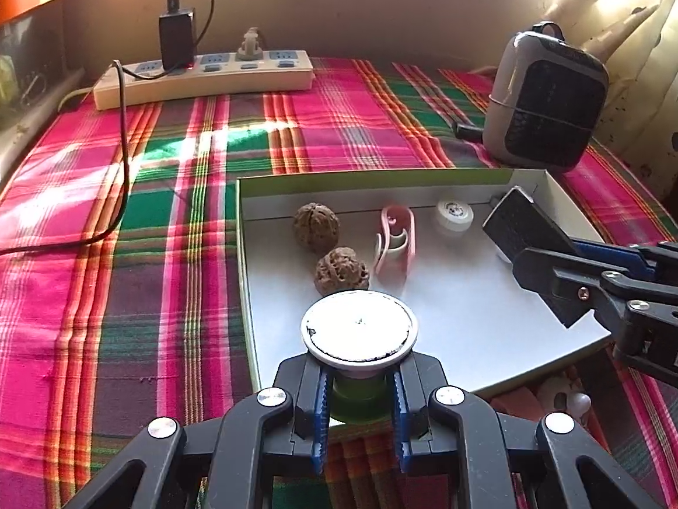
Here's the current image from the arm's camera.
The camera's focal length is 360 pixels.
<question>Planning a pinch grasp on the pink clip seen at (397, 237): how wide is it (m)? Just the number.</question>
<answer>0.023</answer>
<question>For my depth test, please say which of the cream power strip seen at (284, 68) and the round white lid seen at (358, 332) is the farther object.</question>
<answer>cream power strip</answer>
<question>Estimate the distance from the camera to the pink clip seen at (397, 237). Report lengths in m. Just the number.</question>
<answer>0.216</answer>
